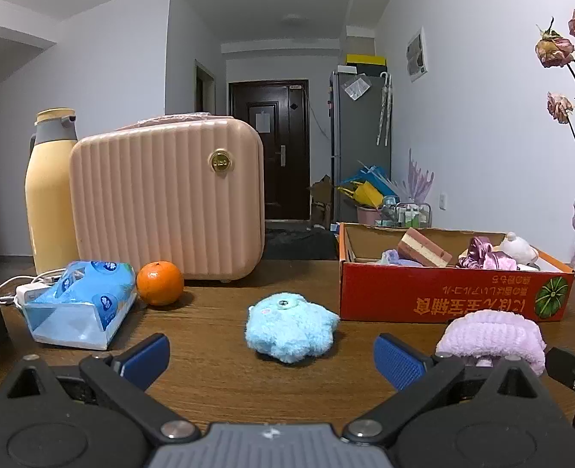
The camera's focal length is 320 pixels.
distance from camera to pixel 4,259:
284.4 centimeters
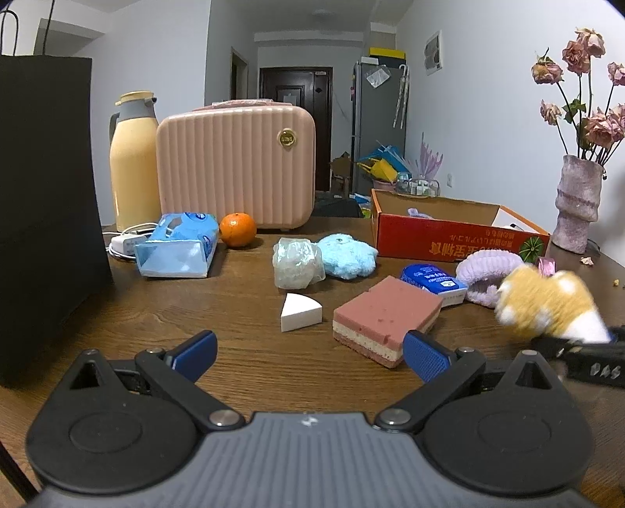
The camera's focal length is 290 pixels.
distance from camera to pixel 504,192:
116.1 centimeters
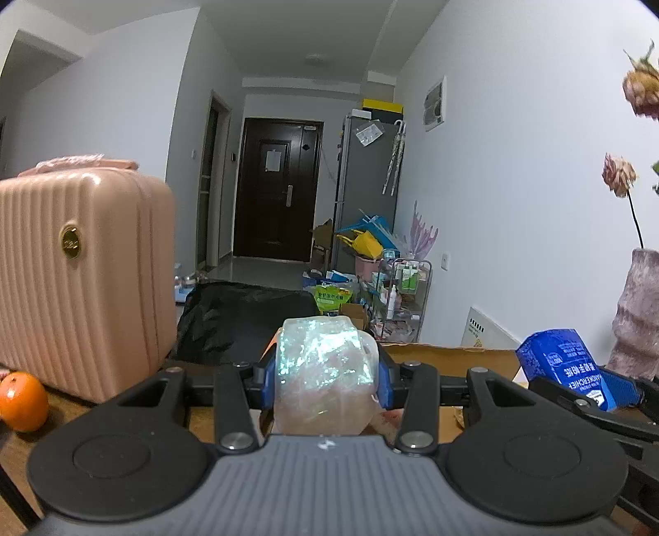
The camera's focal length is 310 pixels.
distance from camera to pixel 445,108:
164.4 centimeters
